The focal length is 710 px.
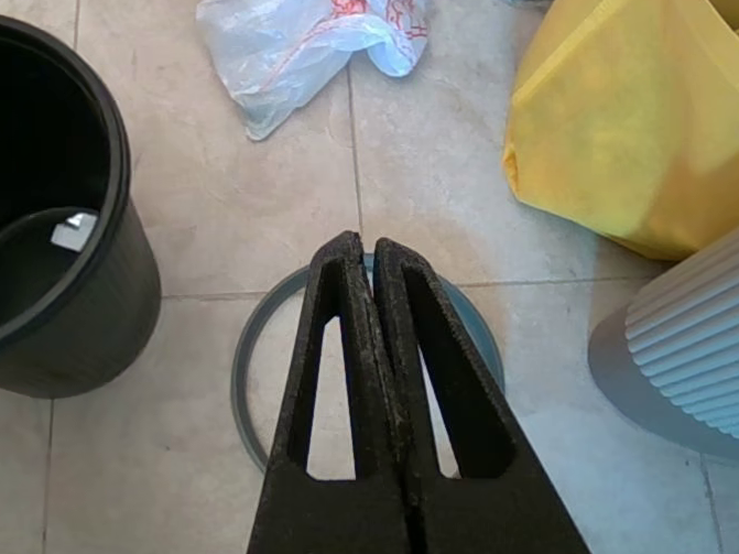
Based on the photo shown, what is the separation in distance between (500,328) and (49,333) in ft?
1.419

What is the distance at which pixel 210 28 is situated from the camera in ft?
2.400

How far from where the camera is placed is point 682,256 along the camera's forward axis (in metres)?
0.663

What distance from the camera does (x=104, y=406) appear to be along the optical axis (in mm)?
643

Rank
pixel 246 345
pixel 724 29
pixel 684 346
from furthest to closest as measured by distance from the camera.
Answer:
pixel 246 345 > pixel 684 346 > pixel 724 29

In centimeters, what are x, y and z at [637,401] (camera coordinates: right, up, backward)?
(23.9, -11.3, -66.0)

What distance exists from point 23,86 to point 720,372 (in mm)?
560

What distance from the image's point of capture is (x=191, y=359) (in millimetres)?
670

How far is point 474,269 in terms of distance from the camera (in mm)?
730

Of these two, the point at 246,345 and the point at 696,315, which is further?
the point at 246,345

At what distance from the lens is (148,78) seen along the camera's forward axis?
0.763m

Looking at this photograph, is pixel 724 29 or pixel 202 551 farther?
pixel 202 551

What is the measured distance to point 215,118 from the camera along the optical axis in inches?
29.71

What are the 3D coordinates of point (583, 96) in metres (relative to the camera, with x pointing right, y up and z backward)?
(0.187, 0.159, -0.649)

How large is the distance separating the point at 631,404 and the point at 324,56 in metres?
0.451

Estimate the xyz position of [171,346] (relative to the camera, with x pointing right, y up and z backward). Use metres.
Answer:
(-0.191, -0.067, -0.671)

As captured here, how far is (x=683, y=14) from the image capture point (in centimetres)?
46.3

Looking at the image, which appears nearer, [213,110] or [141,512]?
[141,512]

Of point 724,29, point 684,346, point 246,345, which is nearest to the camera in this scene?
point 724,29

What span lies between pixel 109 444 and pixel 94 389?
0.053m

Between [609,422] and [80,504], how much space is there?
0.498 m

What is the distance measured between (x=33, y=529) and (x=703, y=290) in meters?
0.576

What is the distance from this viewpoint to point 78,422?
0.636m
